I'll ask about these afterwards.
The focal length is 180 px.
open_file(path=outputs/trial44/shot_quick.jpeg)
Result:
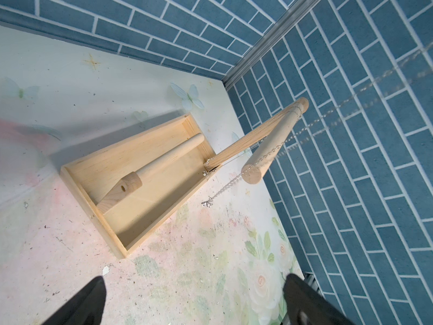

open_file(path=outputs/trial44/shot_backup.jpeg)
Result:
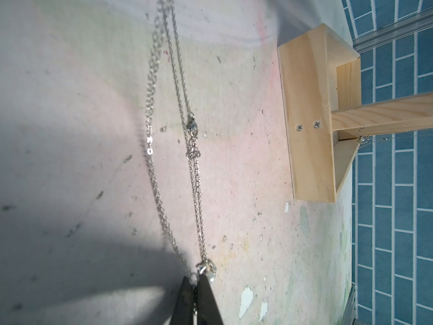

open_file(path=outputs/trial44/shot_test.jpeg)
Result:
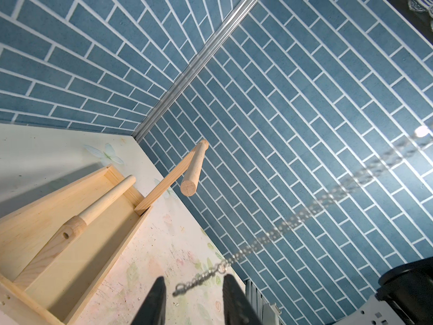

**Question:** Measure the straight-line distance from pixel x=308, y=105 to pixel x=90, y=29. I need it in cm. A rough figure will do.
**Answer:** That's roughly 63 centimeters.

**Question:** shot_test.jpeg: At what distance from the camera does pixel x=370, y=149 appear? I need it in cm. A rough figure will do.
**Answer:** Close to 63 centimeters.

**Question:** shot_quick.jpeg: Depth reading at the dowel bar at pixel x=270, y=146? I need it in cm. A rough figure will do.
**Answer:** Roughly 18 centimeters.

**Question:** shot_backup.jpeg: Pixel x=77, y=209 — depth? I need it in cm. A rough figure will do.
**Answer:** 6 centimeters, roughly.

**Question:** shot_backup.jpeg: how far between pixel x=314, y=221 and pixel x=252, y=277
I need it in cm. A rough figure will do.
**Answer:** Somewhere around 18 centimeters.

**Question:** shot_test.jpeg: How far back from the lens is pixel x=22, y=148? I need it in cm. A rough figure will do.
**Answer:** About 31 centimeters from the camera.

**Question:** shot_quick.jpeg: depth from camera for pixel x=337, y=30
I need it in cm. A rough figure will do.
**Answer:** Close to 54 centimeters.

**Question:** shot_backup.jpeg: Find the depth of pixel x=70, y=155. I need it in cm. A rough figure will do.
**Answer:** It's 6 centimeters away.

